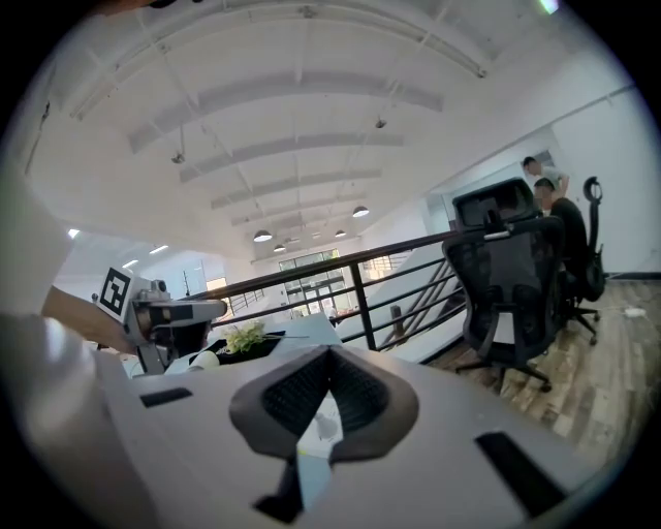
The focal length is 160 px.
less depth (the point at 295,272 vs the point at 203,247) ... point at 295,272
camera depth of the point at 216,190 (metres) ... 3.41
the point at 403,165 z distance from camera (metres) ... 3.73
nearer item, the point at 226,243 vs the point at 268,291 ... point at 226,243
